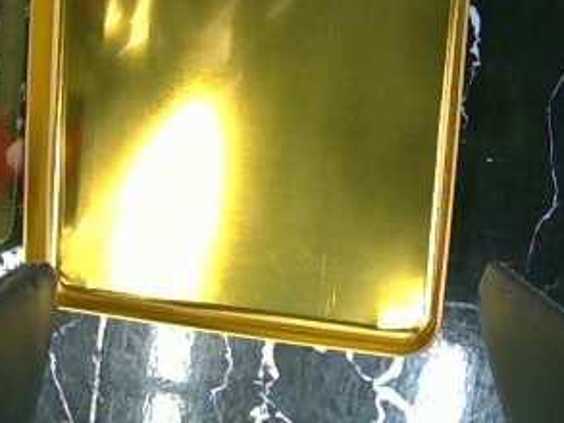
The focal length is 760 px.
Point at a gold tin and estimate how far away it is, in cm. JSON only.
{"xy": [251, 43], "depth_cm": 30.0}
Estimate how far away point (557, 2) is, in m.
0.270
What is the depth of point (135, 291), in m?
0.322
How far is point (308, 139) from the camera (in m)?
0.297
